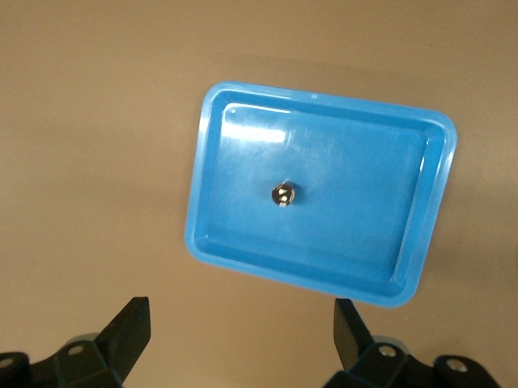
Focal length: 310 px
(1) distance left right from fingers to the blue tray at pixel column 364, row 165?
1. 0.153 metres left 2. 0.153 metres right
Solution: 2
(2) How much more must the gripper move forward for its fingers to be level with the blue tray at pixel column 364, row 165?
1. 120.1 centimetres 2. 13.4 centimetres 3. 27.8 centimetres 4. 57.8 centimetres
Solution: 3
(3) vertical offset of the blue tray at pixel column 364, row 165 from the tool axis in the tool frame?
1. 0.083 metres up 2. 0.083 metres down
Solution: 1
